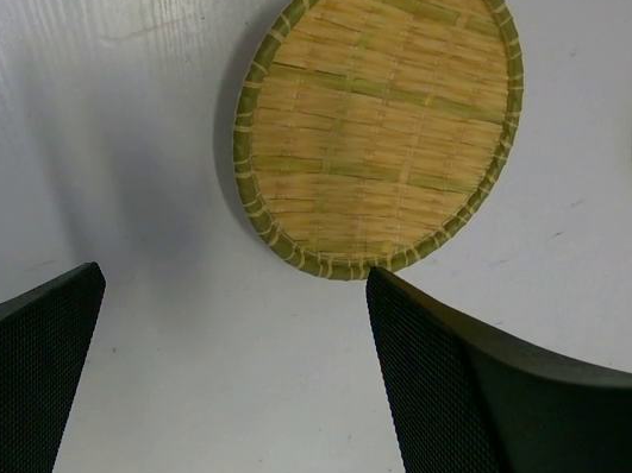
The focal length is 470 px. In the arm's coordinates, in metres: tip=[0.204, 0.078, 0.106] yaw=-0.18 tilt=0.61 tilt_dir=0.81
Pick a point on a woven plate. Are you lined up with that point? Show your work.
Woven plate: pixel (380, 102)
Going straight down, the gripper lands at: (168, 180)
Offset right in the picture ≈ 0.116 m
Offset up in the picture ≈ 0.035 m
Picture right, in the arm's axes = (cos(yaw), sin(yaw)) = (cos(-0.18), sin(-0.18)) = (0.984, -0.179)
Picture up, in the arm's axes = (-sin(yaw), cos(yaw)) = (0.179, 0.984)
Move = offset right × picture right + offset up × picture up = 0.116 × (0.984, -0.179) + 0.035 × (0.179, 0.984) = (0.120, 0.014) m
New position = tip + move = (0.204, 0.078) + (0.120, 0.014) = (0.324, 0.092) m
Distance to move = √(0.120² + 0.014²) = 0.121 m
Lined up (within 0.02 m)? 0.121 ≥ 0.02, so no
